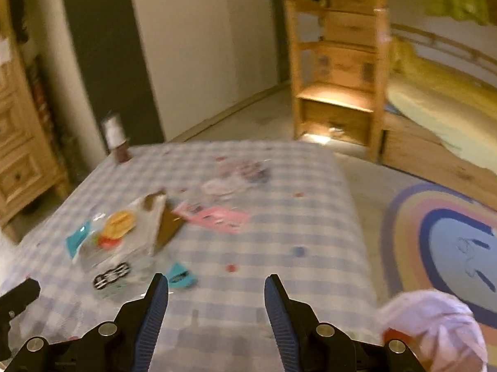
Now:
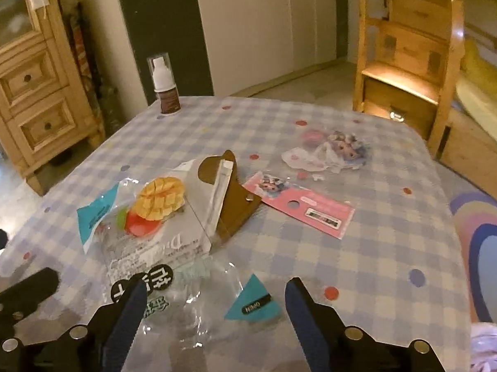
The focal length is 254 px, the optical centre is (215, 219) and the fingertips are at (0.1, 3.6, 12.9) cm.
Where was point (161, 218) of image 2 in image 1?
[121, 236]
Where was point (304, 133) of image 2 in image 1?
[221, 167]
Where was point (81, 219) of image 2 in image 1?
[69, 244]
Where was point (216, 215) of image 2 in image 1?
[154, 231]
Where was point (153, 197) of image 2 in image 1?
[114, 224]
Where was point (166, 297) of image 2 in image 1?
[126, 280]
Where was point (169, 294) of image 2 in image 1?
[128, 278]
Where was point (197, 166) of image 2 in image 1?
[142, 202]
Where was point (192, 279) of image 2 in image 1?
[141, 269]
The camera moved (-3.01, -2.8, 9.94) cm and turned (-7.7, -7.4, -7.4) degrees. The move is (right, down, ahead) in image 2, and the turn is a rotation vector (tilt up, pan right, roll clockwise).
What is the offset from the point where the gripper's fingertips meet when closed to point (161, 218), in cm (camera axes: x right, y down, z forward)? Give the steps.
Same point in image 1: (121, 236)
Lens distortion: small
Corrected for the turn = (121, 236) rotated by (7.7, 7.4, 7.4) degrees = (157, 192)
Disparity in y = 192 - 218 = -26 px
Pixels from centre = 192 - 219 = -27 px
Depth = (focal length × move down - pixels from centre × move ahead) / disparity = (254 × (-2.8) - (-27) × 9.94) / (-26) = (-711.2 - (-268.38)) / (-26) = -442.82 / (-26) = 17.0 cm
Right of the camera = (x - centre x) × depth / focal length = (161 - 215) × 17.0 / 254 = -3.6 cm
Down from the camera = (y - centre y) × depth / focal length = (218 - 219) × 17.0 / 254 = -0.1 cm
Offset = (right, down, depth) - fingertips = (-3.6, -0.1, 17.0) - (0.1, 3.6, 12.9) = (-3.7, -3.7, 4.1) cm
Would the fingertips close on that exact spot? no
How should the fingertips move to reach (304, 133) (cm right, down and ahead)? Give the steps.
Same point in image 1: (221, 167)
Lens distortion: too large to triangulate
Depth by eye ≈ 27.1 cm
Right of the camera ≈ 10.3 cm
Down from the camera ≈ -10.0 cm
Offset = (right, down, depth) - fingertips = (10.3, -10.0, 27.1) - (0.1, 3.6, 12.9) = (10.2, -13.6, 14.2) cm
Would the fingertips close on that exact spot? no
